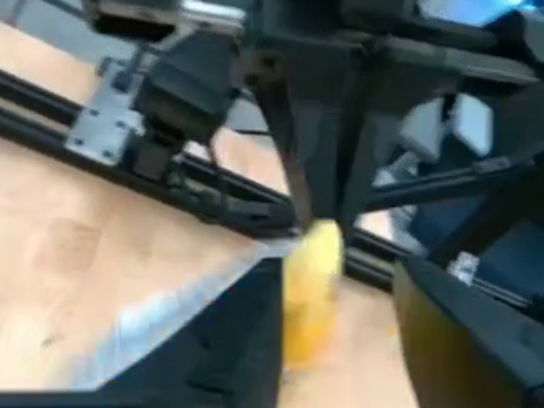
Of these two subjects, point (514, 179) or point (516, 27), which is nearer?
point (516, 27)

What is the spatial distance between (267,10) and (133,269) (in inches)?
14.92

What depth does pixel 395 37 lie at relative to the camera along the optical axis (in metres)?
0.187

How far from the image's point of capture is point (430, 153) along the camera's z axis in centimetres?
85.0

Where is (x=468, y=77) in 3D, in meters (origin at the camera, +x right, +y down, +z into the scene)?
(0.078, -0.050, 0.209)

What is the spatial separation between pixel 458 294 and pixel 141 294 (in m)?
0.440

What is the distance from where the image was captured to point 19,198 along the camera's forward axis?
19.49 inches

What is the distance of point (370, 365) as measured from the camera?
0.579 m

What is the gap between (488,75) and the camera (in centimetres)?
20.3

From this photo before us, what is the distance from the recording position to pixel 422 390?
0.092 metres

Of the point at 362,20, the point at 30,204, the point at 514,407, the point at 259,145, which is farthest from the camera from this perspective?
the point at 259,145

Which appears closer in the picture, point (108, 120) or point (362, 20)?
point (362, 20)

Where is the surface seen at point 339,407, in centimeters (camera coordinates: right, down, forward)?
(6.5, 19.5, 52.2)

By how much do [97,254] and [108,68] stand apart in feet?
0.860

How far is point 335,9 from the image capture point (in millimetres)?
177

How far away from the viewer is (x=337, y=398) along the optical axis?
0.529m

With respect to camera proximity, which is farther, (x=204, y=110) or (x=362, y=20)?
(x=204, y=110)

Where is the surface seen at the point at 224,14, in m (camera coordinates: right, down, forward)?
(-0.016, -0.064, 0.180)

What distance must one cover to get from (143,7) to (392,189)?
439 mm

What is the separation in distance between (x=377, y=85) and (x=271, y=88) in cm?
3.8

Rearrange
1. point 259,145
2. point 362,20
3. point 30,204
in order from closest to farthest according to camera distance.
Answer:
point 362,20
point 30,204
point 259,145

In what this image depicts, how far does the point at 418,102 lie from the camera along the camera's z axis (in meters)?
0.189

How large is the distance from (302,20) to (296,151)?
0.146 feet
